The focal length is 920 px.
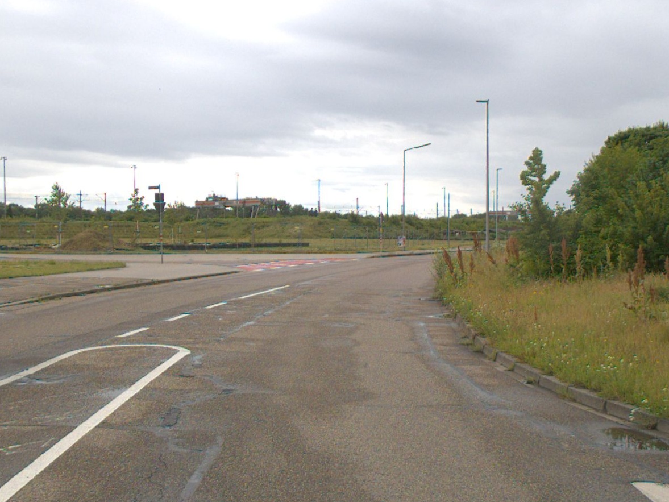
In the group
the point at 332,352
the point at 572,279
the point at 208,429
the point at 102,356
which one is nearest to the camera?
the point at 208,429

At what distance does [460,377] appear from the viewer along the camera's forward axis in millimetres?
9791

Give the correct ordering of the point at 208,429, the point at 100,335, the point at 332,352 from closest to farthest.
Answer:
the point at 208,429 < the point at 332,352 < the point at 100,335

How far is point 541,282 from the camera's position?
20.5 metres

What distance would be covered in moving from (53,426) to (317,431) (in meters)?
1.98

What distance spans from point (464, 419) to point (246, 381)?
2.53m

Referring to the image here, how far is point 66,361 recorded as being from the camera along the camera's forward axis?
405 inches

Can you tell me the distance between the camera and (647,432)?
7965 millimetres

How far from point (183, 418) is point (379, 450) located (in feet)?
5.92

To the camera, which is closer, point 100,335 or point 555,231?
point 100,335

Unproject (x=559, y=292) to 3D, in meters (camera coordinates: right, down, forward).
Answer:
(4.37, 0.76, 18.02)

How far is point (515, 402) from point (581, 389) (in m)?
0.97

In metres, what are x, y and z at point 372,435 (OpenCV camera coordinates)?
(0.27, 1.29, 6.80)

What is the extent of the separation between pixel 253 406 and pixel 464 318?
27.9 feet

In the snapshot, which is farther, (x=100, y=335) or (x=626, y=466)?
(x=100, y=335)

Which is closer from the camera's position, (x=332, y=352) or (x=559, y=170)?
(x=332, y=352)

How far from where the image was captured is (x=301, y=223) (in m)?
67.2

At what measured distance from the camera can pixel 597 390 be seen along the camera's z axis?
857 centimetres

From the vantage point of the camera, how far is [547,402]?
8381mm

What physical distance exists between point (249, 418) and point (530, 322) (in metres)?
6.36

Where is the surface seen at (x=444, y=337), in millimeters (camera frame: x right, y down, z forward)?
(1657, 1245, 13927)

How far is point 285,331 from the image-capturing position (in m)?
14.1

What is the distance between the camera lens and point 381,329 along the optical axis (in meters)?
14.8
